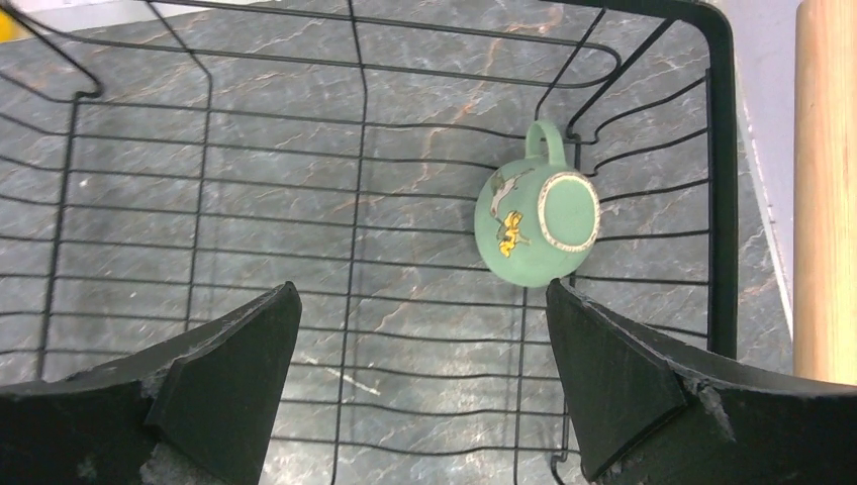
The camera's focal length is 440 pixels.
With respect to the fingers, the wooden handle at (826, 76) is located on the right.
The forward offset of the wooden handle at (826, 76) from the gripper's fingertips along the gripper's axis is 2.9 in.
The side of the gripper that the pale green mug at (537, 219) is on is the right.
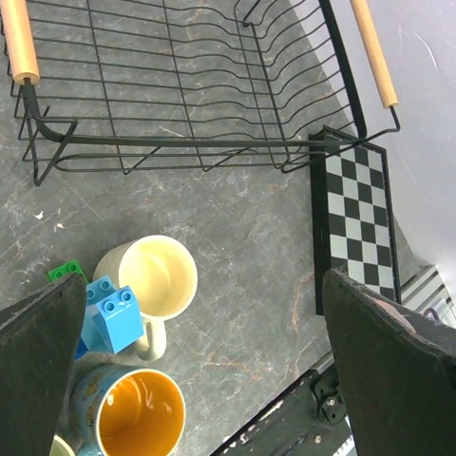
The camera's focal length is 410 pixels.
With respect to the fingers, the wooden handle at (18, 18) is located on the left.
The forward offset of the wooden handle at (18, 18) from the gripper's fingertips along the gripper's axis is 9.2 in.
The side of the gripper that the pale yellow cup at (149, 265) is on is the left.
